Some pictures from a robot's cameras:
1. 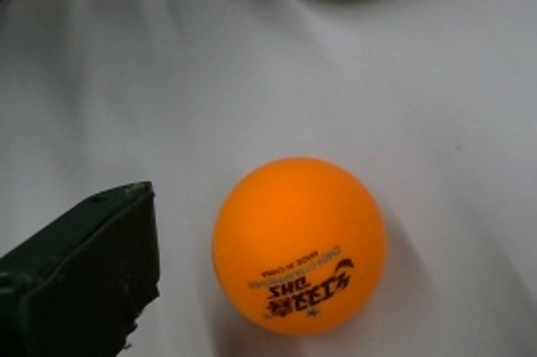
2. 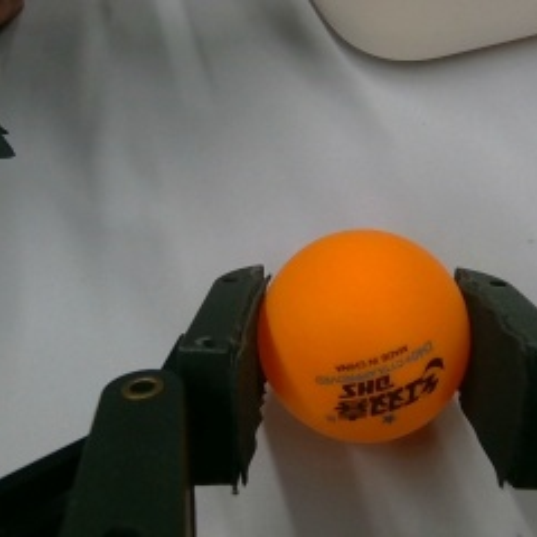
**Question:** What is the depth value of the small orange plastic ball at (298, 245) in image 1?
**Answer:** about 3.3 inches

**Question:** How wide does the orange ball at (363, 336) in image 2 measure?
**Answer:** about 1.2 inches

